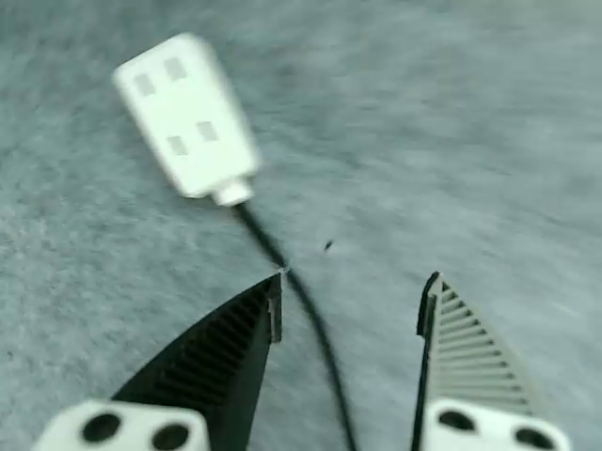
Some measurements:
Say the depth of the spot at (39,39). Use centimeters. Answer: Maybe 13.4 centimeters.
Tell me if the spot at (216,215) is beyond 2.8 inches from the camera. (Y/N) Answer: Y
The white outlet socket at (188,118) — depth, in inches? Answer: Maybe 5.0 inches.
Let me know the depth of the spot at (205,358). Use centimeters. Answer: Close to 9.6 centimeters.
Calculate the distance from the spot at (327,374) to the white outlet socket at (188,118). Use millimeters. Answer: That's roughly 102 millimeters.
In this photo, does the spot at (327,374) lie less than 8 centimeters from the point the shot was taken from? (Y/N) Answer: N
